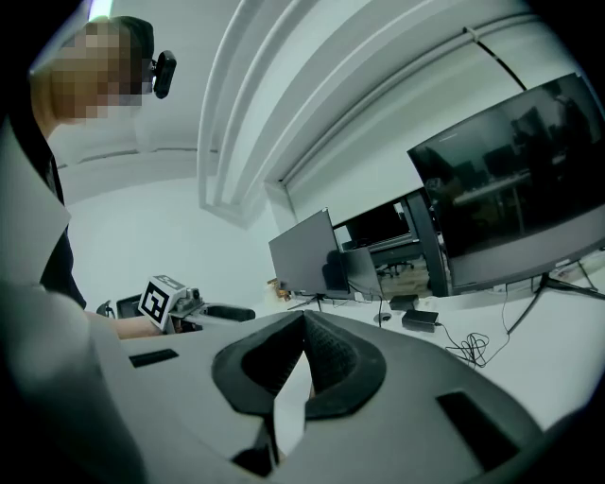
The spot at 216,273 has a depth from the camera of 1.54 m.
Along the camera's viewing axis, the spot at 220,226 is 1.70 m out.
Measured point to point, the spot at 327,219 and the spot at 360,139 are 0.58 m apart.
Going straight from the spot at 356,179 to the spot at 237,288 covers 1.72 m.
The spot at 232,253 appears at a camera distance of 1.70 m.
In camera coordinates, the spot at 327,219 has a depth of 0.58 m.
